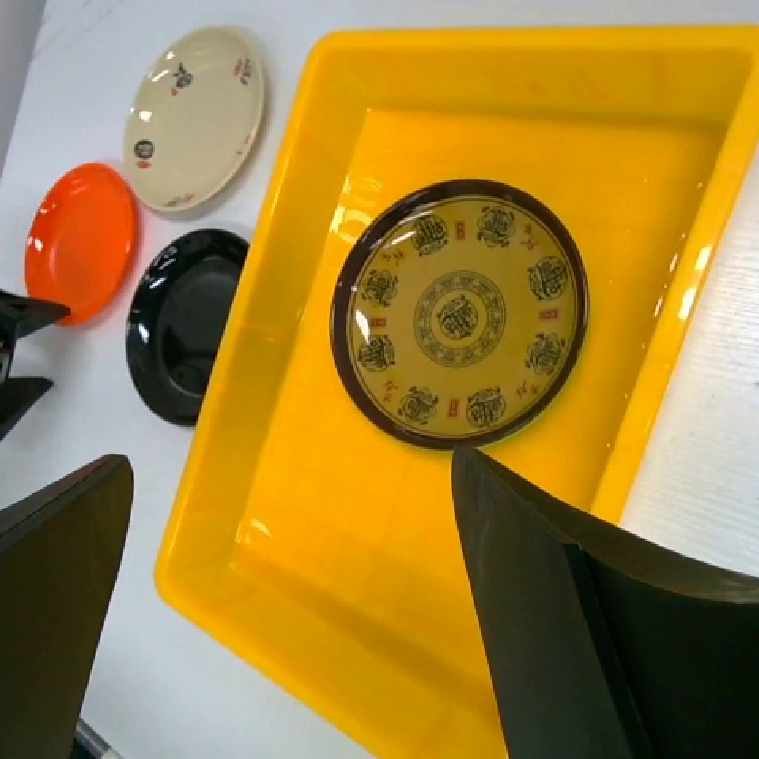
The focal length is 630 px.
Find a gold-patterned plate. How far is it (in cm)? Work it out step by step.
Location: (459, 309)
Edge pixels: (415, 444), (502, 184)
Size in the image = √((502 − 415)² + (444 − 184)²) = 274 px
True size ≈ 14.8 cm
Distance = focal length × true size / size in the image = 630 × 14.8 / 274 = 34.0 cm
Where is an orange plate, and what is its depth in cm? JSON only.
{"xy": [79, 244], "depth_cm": 57.8}
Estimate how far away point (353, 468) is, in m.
0.399
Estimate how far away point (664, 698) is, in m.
0.060
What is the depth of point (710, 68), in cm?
27.0
